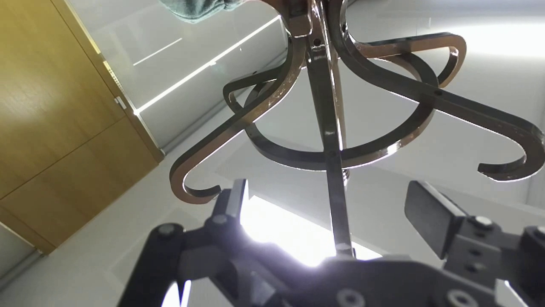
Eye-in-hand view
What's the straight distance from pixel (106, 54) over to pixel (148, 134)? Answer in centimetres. About 65.6 cm
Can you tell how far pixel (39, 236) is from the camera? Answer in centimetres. About 195.8 cm
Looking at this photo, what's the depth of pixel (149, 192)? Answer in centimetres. About 226.7 cm
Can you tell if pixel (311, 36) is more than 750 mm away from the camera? Nope
